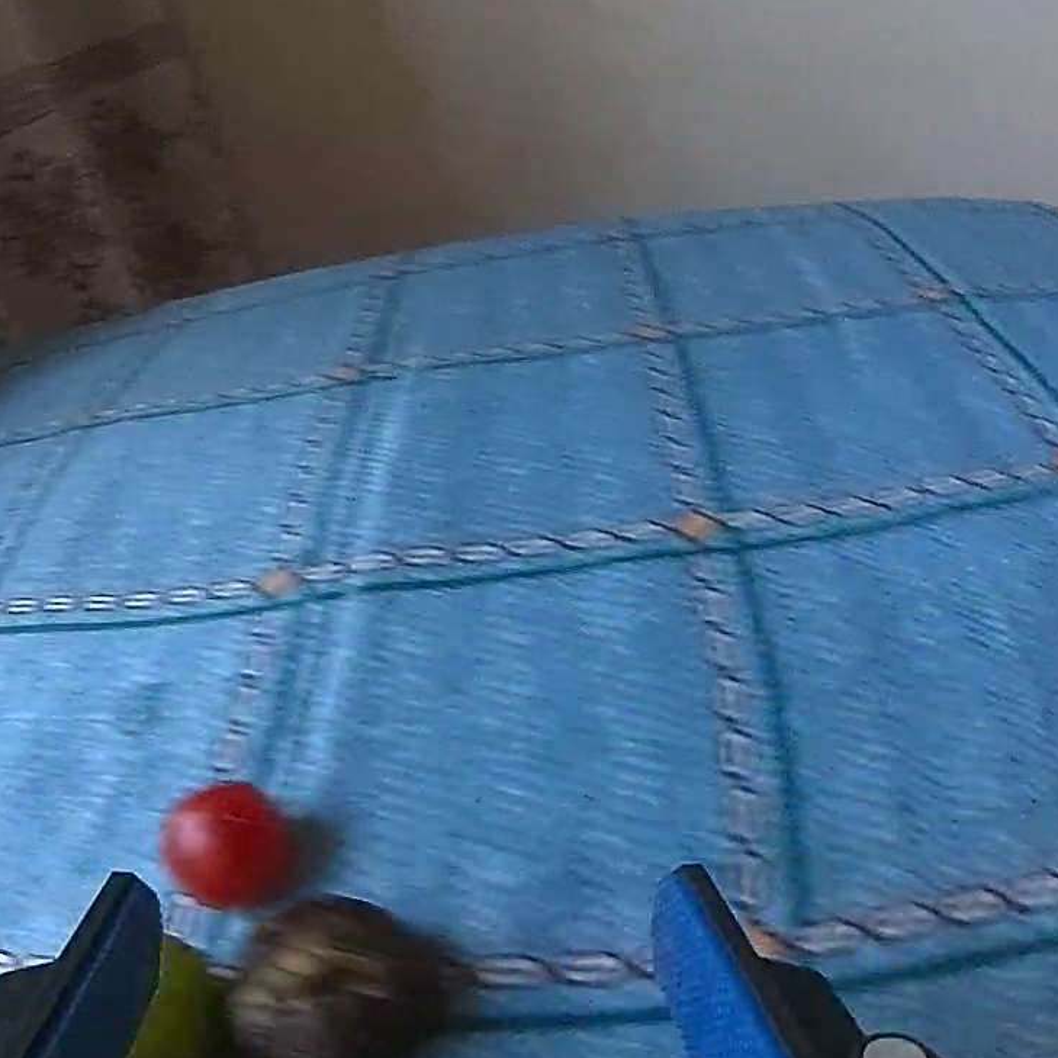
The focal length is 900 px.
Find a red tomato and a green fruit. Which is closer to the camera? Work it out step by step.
Red tomato: at (228, 842), depth ≈ 18.7 cm
Green fruit: at (185, 1023), depth ≈ 15.6 cm
Comparison: 15.6 < 18.7
Answer: green fruit
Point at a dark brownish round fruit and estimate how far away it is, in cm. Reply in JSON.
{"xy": [337, 1005], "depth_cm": 15.3}
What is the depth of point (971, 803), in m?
0.16
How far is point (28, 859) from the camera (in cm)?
21.8
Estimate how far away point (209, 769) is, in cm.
22.9
